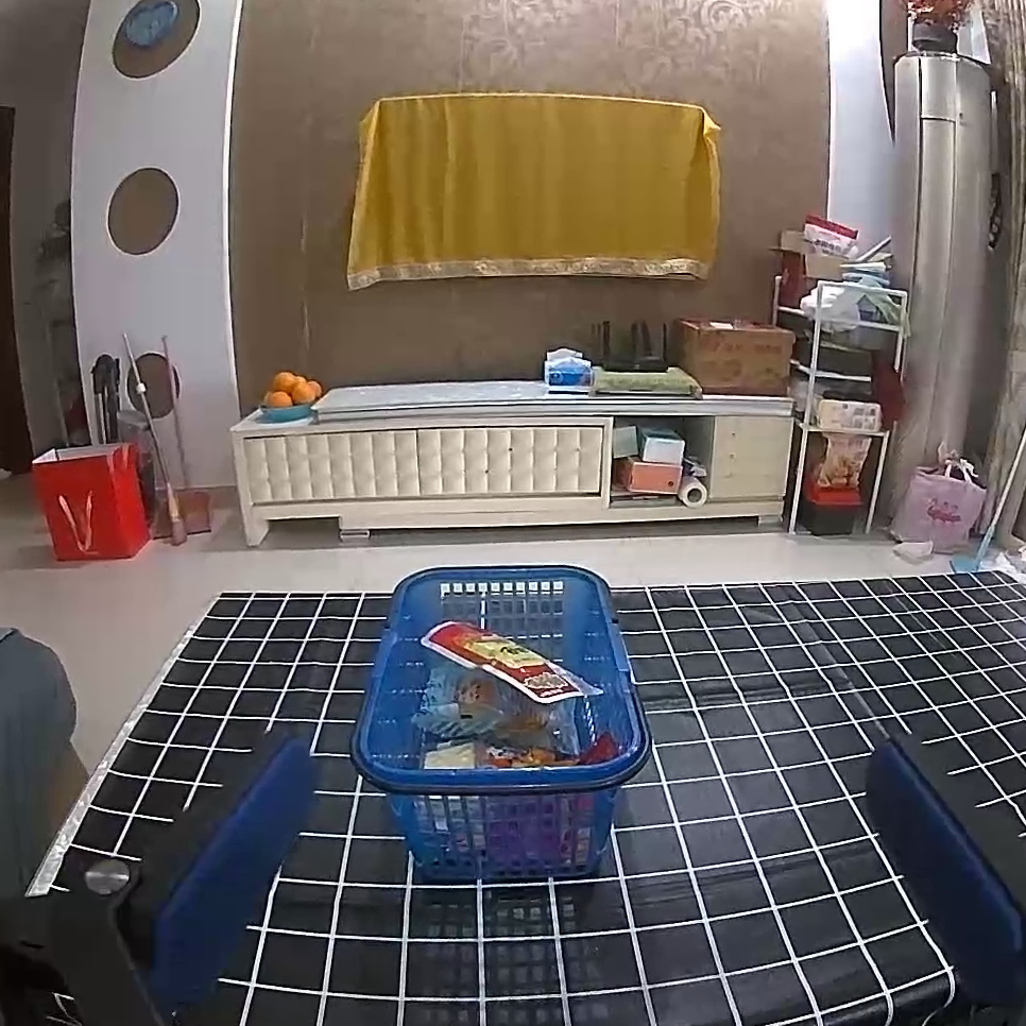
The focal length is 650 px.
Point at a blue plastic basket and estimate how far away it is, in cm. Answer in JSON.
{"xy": [407, 698], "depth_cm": 48.9}
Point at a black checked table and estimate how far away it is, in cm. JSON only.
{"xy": [789, 788], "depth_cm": 50.5}
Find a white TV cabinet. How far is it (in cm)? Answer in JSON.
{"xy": [513, 459], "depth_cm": 190.4}
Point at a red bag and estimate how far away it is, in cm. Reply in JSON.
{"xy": [90, 501], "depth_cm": 164.0}
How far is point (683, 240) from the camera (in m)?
1.961
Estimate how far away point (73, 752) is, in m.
0.716
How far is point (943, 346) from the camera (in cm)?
185.9
